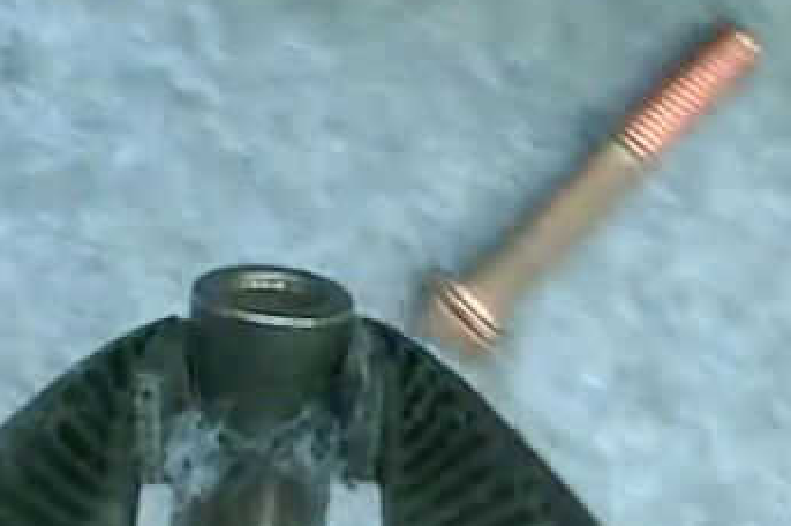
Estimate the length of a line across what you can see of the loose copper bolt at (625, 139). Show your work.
Real span ≈ 7.3 cm
Edges: (436, 338), (734, 26)
Apparent span = √((734 - 436)² + (338 - 26)²) = 431 px
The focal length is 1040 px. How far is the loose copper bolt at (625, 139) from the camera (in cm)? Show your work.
Depth = focal length · real span / apparent span = 1040 · 7.3 / 431 = 17.6 cm
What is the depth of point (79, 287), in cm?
19.9
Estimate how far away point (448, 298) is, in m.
0.180
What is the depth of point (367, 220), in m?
0.192
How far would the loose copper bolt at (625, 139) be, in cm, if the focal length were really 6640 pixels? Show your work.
Depth = focal length · real span / apparent span = 6640 · 7.3 / 431 = 112.5 cm
